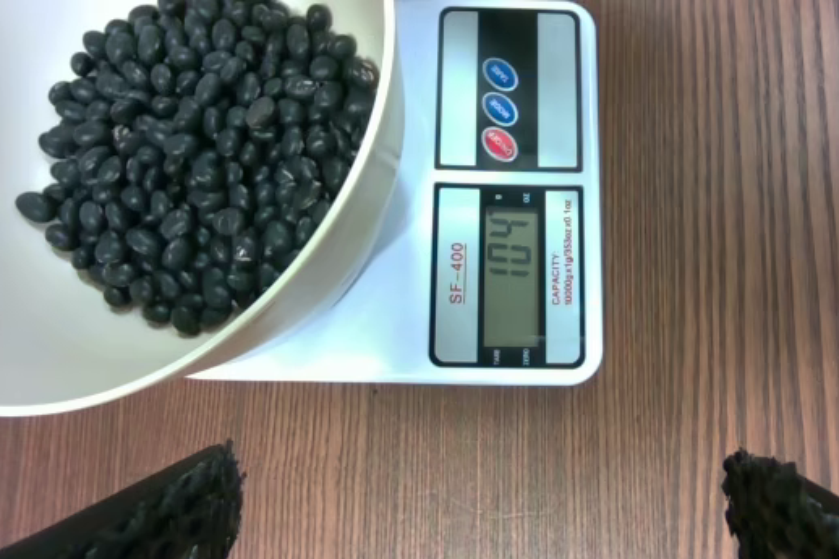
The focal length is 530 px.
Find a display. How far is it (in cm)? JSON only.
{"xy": [512, 224], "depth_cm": 19.6}
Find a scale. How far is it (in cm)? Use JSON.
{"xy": [468, 308], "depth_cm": 19.1}
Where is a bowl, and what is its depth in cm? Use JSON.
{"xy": [68, 354], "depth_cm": 15.7}
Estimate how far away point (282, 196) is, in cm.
16.4
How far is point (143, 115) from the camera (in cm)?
17.3
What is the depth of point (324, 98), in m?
0.17
